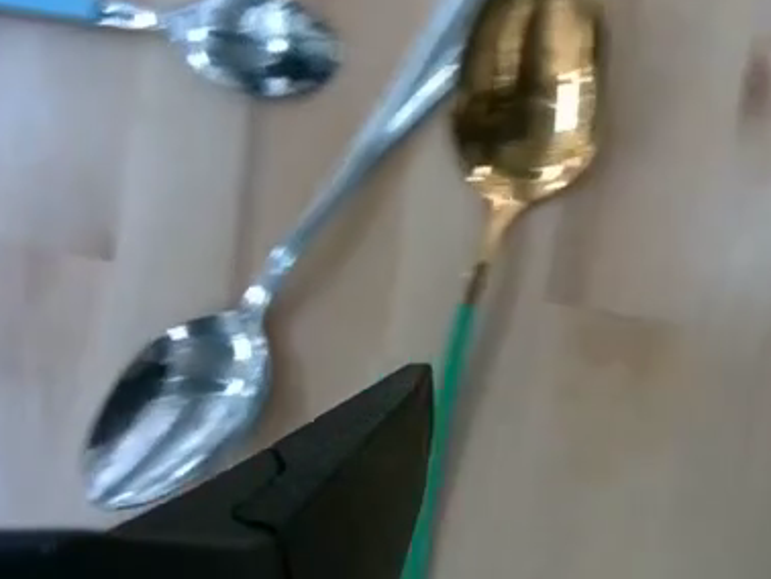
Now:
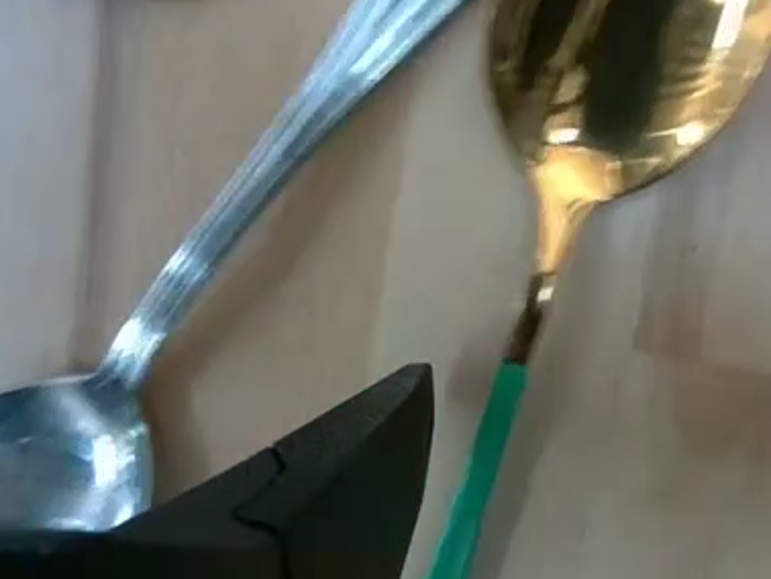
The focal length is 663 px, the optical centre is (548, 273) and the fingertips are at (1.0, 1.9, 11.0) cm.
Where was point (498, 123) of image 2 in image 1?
[460, 159]
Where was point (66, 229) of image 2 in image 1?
[226, 230]
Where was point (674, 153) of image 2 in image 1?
[563, 174]
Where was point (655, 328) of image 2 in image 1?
[560, 285]
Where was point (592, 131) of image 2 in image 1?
[513, 162]
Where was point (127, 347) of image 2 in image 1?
[257, 296]
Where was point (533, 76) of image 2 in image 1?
[477, 131]
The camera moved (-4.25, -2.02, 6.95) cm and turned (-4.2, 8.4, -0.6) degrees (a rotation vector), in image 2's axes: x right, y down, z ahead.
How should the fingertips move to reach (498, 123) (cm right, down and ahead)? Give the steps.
Same point in image 1: (460, 159)
Lens distortion: small
Corrected for the turn = (460, 159) rotated by (4.2, -8.4, 0.6) degrees = (358, 102)
Parallax in x = 358 − 498 = -140 px
Pixels from centre = 358 − 548 = -190 px
Depth = (focal length × move right − pixels from centre × move ahead) ÷ parallax = (663 × (-4.25) − (-190) × 6.95) ÷ (-140) = (-2817.75 − (-1320.5)) ÷ (-140) = -1497.25 ÷ (-140) = 10.7 cm
Right of the camera = (x − centre x) × depth ÷ focal length = (498 − 548) × 10.7 ÷ 663 = -0.8 cm
Down from the camera = (y − centre y) × depth ÷ focal length = (123 − 273) × 10.7 ÷ 663 = -2.4 cm
Offset = (right, down, depth) − fingertips = (-0.8, -2.4, 10.7) − (1.0, 1.9, 11.0) = (-1.8, -4.3, -0.3) cm
Between the fingers? no
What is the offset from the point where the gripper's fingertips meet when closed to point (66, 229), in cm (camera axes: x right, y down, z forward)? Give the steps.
Same point in image 1: (226, 230)
Lens distortion: small
Corrected for the turn = (226, 230) rotated by (4.2, -8.4, 0.6) degrees = (93, 170)
Parallax in y = 170 − 229 = -59 px
Pixels from centre = 170 − 273 = -103 px
Depth = (focal length × move down − pixels from centre × move ahead) ÷ parallax = (663 × (-2.02) − (-103) × 6.95) ÷ (-59) = (-1339.26 − (-715.85)) ÷ (-59) = -623.41 ÷ (-59) = 10.6 cm
Right of the camera = (x − centre x) × depth ÷ focal length = (66 − 548) × 10.6 ÷ 663 = -7.7 cm
Down from the camera = (y − centre y) × depth ÷ focal length = (229 − 273) × 10.6 ÷ 663 = -0.7 cm
Offset = (right, down, depth) − fingertips = (-7.7, -0.7, 10.6) − (1.0, 1.9, 11.0) = (-8.7, -2.6, -0.4) cm
Between the fingers? no
